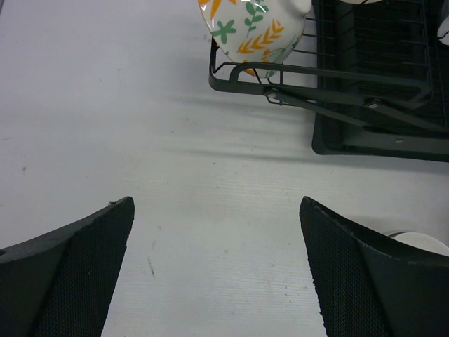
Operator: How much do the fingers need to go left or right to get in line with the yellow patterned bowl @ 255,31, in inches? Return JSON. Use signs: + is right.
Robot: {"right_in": 1.2}
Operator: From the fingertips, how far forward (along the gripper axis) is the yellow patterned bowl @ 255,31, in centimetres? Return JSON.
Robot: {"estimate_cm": 14.7}
